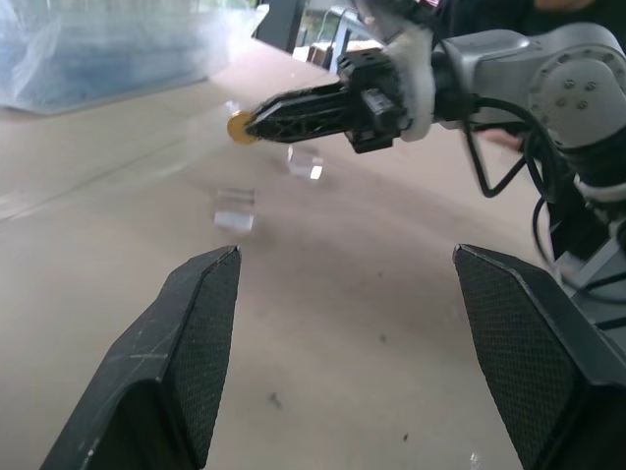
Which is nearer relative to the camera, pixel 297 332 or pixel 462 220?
pixel 297 332

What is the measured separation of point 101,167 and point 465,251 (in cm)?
28.3

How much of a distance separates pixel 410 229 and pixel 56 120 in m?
0.32

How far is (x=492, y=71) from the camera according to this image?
26.2cm

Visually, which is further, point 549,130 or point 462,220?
point 462,220

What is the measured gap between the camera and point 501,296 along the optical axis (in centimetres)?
7.8

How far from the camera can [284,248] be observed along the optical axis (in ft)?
0.92

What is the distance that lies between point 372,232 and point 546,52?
17.2cm

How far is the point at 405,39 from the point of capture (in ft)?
0.84

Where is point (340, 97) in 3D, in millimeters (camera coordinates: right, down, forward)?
(19, -94, 268)

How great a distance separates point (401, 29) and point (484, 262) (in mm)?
222

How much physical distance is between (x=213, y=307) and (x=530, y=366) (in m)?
0.06

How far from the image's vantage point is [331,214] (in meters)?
0.33

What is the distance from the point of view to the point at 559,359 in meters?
0.06

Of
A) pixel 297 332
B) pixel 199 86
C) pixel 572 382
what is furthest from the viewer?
pixel 199 86

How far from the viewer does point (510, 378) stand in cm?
7.4

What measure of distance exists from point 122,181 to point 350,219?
0.18 meters

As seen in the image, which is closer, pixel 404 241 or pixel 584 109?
pixel 584 109

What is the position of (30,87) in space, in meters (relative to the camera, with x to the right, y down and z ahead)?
(-0.225, -0.118, 0.313)

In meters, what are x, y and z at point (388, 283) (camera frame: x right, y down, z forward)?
(0.055, 0.035, 0.286)

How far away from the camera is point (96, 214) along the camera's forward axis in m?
0.25

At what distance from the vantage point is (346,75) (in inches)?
10.35

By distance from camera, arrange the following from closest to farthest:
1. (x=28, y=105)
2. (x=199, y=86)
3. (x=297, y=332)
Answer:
(x=297, y=332)
(x=28, y=105)
(x=199, y=86)
